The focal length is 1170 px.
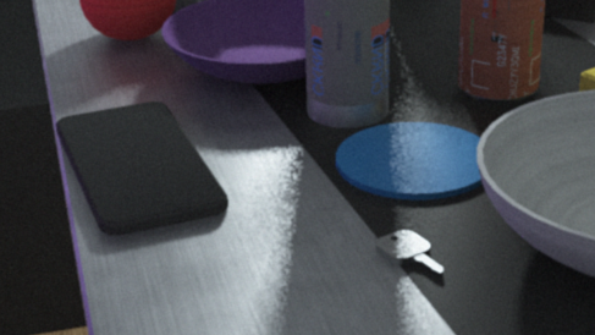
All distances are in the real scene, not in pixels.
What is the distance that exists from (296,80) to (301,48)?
50mm

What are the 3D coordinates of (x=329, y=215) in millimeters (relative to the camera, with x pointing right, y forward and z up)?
(18, 645, -27)

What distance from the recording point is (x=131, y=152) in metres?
0.704

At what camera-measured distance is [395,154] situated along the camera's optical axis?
0.699 metres

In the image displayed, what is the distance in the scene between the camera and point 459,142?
0.711 metres

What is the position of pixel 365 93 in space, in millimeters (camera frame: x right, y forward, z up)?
(43, 735, 46)

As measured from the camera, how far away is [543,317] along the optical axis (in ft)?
1.814

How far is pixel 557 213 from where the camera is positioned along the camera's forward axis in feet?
2.066

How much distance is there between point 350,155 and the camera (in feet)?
2.295

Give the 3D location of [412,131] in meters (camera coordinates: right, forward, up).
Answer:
(0.071, 0.727, 0.022)

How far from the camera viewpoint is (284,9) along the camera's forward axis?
887 mm

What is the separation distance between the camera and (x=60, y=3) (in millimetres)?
978

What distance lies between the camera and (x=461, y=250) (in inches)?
23.96
